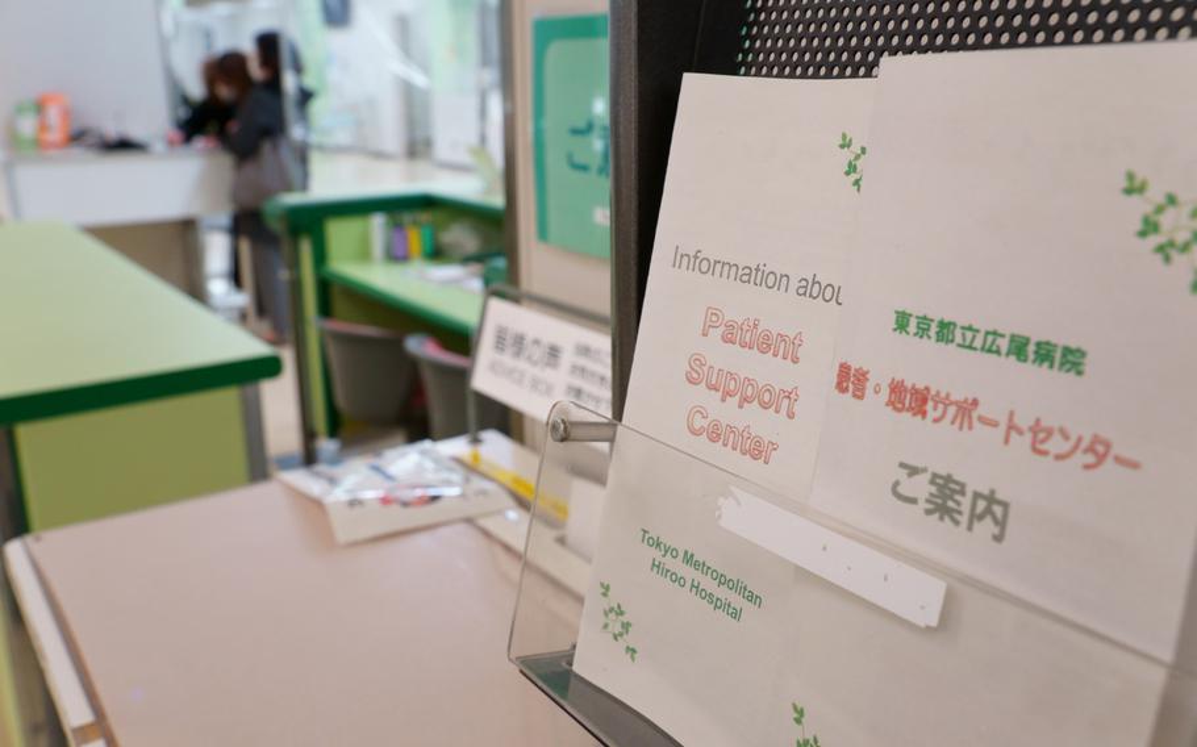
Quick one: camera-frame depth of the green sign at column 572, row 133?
3.00m
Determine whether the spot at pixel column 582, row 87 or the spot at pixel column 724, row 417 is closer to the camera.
The spot at pixel column 724, row 417
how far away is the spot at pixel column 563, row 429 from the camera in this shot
2.44m
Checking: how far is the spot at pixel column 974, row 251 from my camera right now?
2.22m
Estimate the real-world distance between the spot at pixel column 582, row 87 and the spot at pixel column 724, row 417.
0.94m
